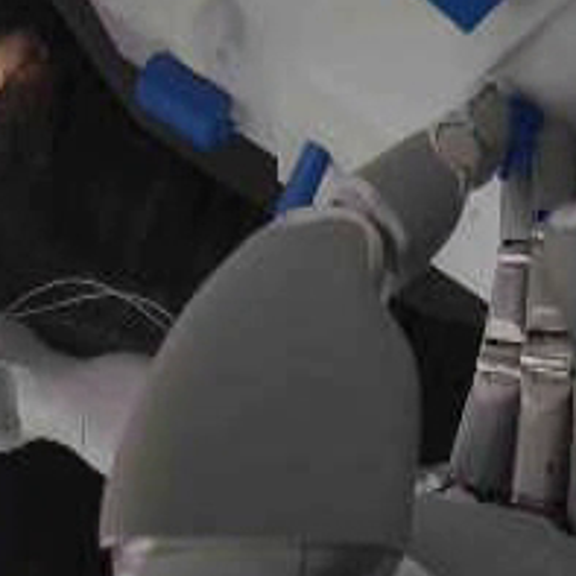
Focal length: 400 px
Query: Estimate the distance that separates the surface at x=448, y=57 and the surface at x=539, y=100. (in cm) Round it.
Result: 3cm
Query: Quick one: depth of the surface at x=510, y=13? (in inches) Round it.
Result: 3in
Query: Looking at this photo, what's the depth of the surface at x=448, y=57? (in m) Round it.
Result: 0.09m
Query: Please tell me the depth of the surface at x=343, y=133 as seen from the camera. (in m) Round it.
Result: 0.18m
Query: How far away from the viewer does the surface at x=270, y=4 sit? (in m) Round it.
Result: 0.13m
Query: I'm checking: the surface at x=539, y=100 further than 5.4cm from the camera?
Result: Yes
